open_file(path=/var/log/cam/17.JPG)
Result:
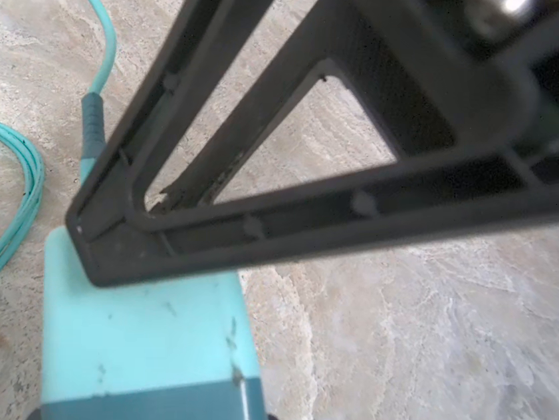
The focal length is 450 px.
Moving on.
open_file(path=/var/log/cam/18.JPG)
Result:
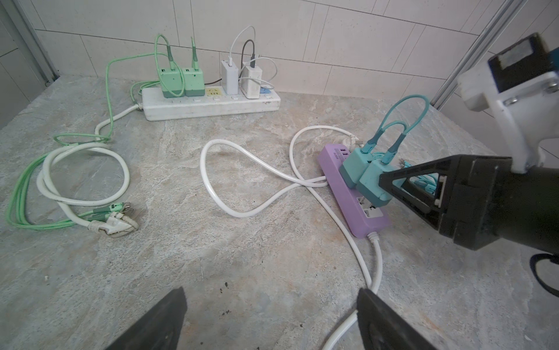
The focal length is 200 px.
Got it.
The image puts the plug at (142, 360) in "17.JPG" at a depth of 8.0 cm.
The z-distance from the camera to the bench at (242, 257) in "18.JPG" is 25.3 cm.
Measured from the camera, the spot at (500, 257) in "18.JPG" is 32.0 cm away.
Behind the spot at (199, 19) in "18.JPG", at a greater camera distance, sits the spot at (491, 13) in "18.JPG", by 10.4 cm.
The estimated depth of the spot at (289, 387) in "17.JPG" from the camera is 19.1 cm.
